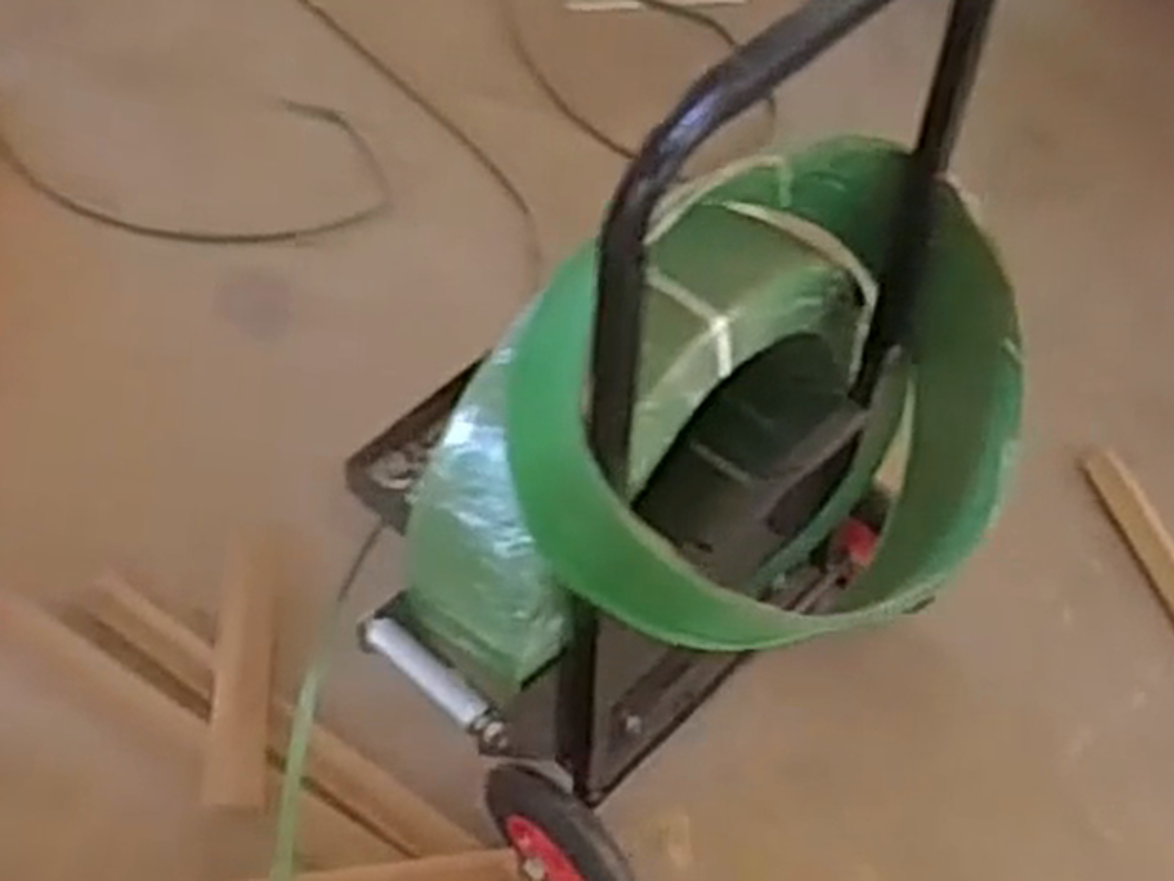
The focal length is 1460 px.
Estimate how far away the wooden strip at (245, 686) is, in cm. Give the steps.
Endpoints: (252, 530), (232, 810)
Actual size ≈ 33.0 cm
Size in the image = √((252 - 232)² + (810 - 530)²) = 281 px
Distance from the camera = focal length · actual size / size in the image = 1460 · 33.0 / 281 = 171.5 cm
